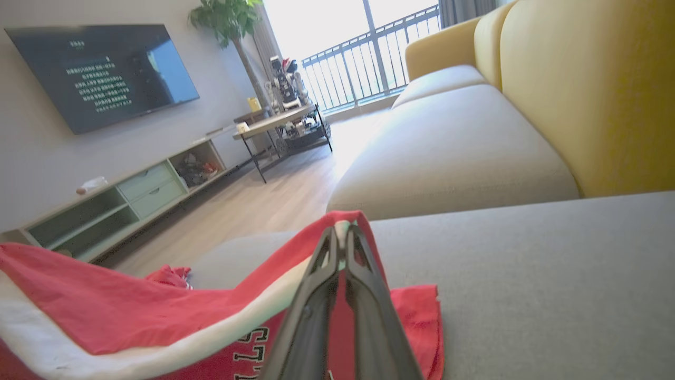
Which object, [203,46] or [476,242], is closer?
[476,242]

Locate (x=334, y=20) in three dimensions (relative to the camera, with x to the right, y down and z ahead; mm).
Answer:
(-39, -2170, 3346)

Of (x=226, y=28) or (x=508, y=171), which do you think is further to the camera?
(x=226, y=28)

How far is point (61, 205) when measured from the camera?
1.64 m

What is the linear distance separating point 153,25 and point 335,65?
2.08 meters

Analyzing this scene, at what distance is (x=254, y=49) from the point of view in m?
3.50

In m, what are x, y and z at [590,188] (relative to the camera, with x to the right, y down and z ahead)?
(0.458, 0.000, 0.458)

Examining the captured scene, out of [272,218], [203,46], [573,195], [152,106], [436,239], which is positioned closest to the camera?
[436,239]

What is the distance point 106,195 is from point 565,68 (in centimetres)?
256.0

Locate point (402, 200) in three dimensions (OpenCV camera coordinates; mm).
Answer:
(157, 28, 633)

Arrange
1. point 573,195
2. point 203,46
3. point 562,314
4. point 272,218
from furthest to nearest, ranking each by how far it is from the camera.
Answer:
point 203,46, point 272,218, point 573,195, point 562,314

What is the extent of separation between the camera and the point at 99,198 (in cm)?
183.1

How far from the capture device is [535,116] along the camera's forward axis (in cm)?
71.3

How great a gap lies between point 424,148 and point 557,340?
61.1 cm

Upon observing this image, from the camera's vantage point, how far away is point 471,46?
80.47 inches

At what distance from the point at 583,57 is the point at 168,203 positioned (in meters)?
2.47

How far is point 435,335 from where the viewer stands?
0.23 m

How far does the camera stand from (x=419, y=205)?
0.62 m

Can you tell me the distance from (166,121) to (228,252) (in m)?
2.43

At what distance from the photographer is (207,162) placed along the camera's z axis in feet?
8.52

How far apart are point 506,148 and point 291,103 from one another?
252.8 centimetres

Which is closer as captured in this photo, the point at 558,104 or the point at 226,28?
the point at 558,104

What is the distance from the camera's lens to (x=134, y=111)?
212.2 centimetres
